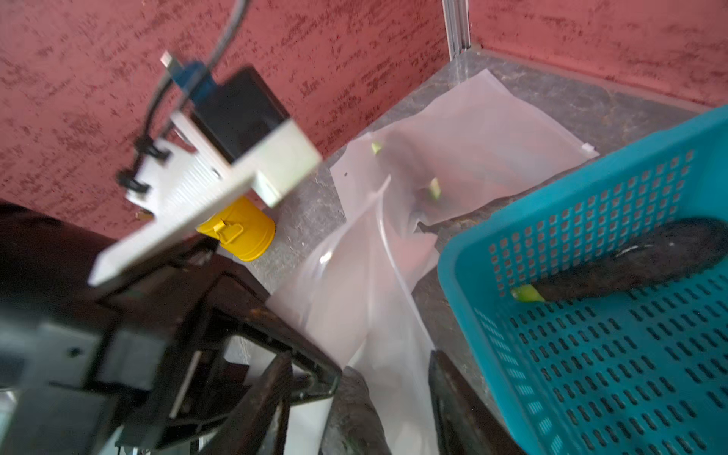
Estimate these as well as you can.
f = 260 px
How far left or right should I steer the arm to line up with the basket eggplant @ (649, 256)?
[a] right by 24.2 cm
[b] left by 24.2 cm
[a] right by 24.2 cm
How far in the gripper's pointing direction does the basket eggplant @ (649, 256) lie beyond the fingertips?
[a] 4.5 cm
[b] 11.9 cm
[c] 7.3 cm
[d] 2.8 cm
[b] 11.9 cm
